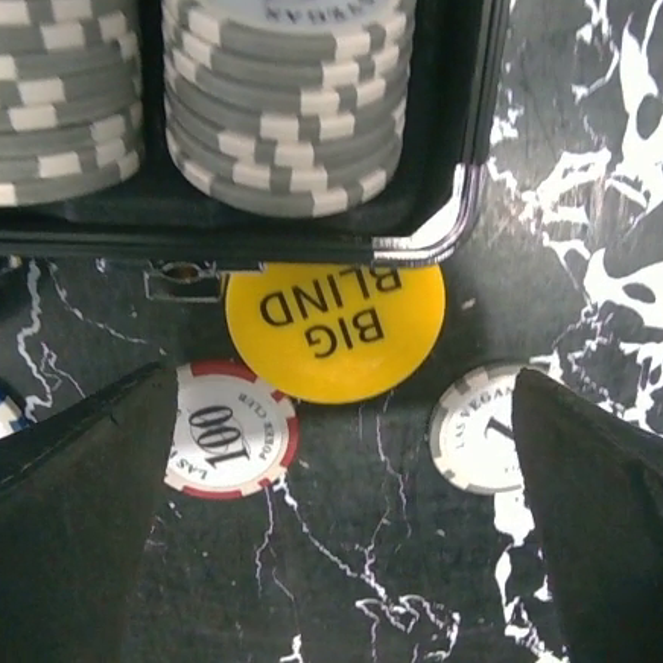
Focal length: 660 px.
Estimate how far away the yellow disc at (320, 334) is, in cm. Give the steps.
Actual size ~ 4.8 cm
Edge pixels: (231, 334), (437, 334)
Apparent size = 437 - 231 = 206 px
Distance from the camera = focal length * actual size / apparent size = 660 * 4.8 / 206 = 15.4 cm
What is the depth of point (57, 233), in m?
0.108
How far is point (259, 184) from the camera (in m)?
0.099
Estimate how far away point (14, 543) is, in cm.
7.9
